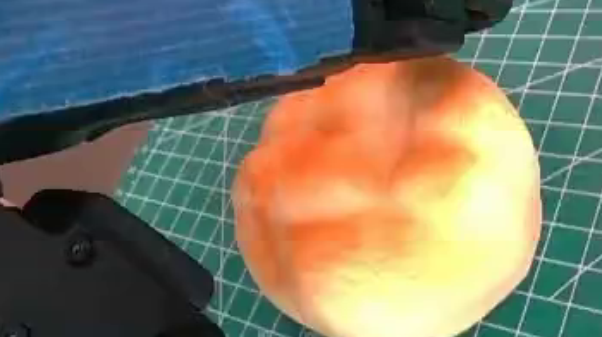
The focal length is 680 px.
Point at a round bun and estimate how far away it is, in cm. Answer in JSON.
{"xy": [387, 203], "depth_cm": 14.3}
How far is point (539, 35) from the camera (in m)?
0.201
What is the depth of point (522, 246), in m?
0.151
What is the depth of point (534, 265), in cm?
16.7
